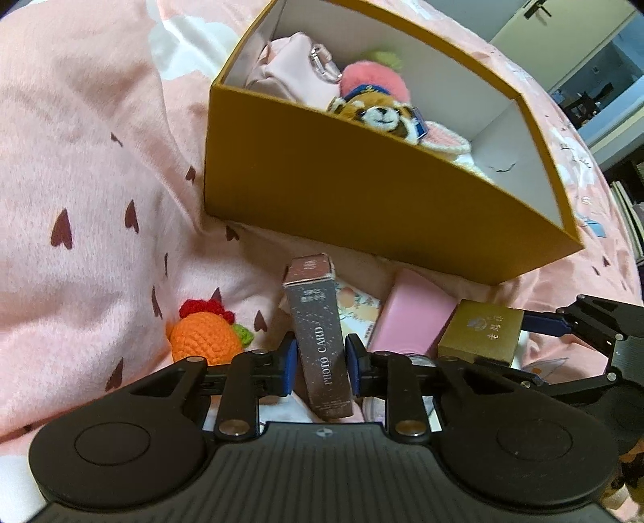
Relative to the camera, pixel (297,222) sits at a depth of 204 mm.
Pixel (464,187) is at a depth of 150 mm.
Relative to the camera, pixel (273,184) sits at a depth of 168 mm.
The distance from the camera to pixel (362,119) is 203 mm.
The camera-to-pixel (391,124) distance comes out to 201 mm.
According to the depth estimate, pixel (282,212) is 194 mm from the camera.
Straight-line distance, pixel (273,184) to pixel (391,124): 104 mm.
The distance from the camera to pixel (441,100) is 306 mm.
